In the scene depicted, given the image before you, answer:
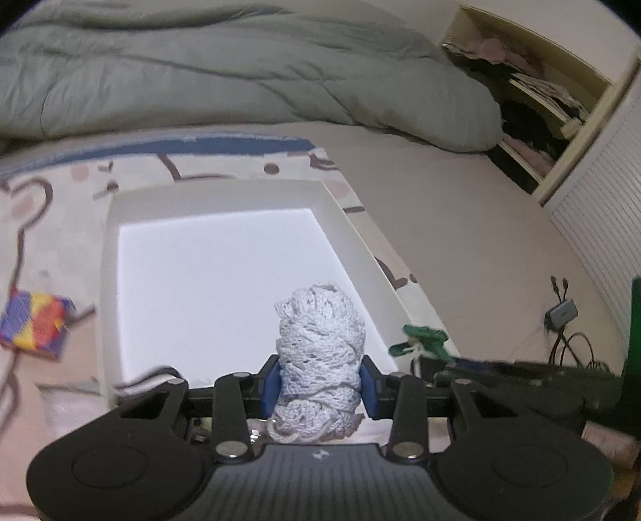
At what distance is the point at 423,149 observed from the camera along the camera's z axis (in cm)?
77.0

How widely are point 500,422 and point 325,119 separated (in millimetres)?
750

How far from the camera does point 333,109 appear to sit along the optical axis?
63.6 centimetres

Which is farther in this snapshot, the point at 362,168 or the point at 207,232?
the point at 362,168

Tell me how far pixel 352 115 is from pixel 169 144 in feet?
1.562

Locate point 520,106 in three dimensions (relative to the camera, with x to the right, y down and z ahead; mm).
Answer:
(934, -865, 949)

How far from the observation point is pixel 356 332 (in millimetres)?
135

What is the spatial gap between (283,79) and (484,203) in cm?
58.8

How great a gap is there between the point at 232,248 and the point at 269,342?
0.407ft

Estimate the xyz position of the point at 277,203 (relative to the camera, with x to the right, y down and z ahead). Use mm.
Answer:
(-57, -119, 387)

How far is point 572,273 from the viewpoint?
687 millimetres

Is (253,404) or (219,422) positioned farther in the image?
(253,404)

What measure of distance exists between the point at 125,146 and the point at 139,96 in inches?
5.55

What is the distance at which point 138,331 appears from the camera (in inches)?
9.45

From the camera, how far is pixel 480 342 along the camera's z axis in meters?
0.385

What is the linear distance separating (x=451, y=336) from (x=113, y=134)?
688 millimetres

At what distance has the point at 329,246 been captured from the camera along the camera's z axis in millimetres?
385

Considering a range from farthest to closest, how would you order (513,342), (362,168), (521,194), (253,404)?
1. (521,194)
2. (362,168)
3. (513,342)
4. (253,404)

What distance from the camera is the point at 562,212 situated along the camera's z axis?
806 mm

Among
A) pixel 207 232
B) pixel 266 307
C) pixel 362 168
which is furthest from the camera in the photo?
pixel 362 168

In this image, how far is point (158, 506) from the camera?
38mm

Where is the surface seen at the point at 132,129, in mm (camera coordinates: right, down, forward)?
(-370, -321, 438)

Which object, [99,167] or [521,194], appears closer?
[99,167]
